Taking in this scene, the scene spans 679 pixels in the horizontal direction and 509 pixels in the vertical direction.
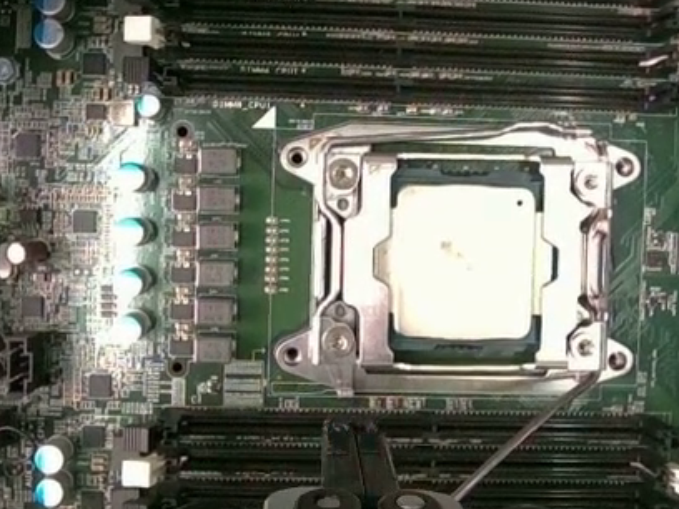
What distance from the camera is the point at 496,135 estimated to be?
7.44 inches

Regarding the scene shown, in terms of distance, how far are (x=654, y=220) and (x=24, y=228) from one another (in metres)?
0.183

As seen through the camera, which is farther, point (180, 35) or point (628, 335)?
point (628, 335)

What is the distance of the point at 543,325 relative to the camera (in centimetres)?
18.8

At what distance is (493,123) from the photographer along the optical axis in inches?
7.45

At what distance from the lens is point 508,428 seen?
194 mm

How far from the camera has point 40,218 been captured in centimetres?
18.4

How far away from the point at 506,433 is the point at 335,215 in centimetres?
8.0

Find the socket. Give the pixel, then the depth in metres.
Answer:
[341, 258], 0.186 metres

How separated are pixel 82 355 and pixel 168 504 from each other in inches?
1.90

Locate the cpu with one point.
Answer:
[461, 258]

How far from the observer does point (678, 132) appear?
0.195 m

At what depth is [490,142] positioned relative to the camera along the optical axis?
0.189 metres

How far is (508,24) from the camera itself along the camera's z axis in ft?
0.611

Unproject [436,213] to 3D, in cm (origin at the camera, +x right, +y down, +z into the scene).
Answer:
(2.7, -1.1, 18.4)

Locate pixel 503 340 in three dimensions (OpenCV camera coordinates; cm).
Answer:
(4.6, 2.4, 18.8)
